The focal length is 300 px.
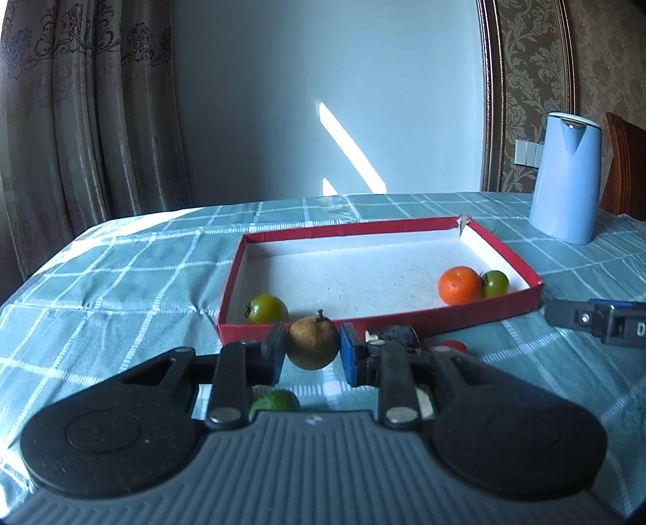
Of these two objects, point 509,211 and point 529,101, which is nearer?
point 509,211

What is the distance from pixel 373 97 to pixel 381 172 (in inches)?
11.19

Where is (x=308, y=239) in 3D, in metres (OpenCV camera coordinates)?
(-0.007, -0.021, 0.392)

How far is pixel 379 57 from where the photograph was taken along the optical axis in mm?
892

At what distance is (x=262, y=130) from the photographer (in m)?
1.100

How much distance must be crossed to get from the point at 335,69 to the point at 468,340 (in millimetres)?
1040

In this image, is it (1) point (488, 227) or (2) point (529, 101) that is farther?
(2) point (529, 101)

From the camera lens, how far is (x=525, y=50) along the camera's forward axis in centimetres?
66.2

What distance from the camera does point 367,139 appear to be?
1041 mm

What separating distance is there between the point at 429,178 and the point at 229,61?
914 mm

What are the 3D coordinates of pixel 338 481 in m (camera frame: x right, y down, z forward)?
(0.004, 0.040, 0.042)

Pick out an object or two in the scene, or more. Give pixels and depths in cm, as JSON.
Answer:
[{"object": "green tomato", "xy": [495, 284], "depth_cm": 25.9}, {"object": "red tray", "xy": [403, 318], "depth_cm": 22.2}, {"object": "green fruit", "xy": [274, 400], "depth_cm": 16.6}, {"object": "small brown round fruit", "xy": [313, 343], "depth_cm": 13.2}]

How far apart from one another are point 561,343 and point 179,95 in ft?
4.643

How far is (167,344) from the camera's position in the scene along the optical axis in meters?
0.246

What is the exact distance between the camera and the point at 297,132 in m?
1.082

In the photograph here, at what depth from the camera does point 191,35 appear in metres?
0.940

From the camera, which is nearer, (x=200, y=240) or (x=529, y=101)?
(x=200, y=240)

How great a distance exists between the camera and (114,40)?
0.618 meters
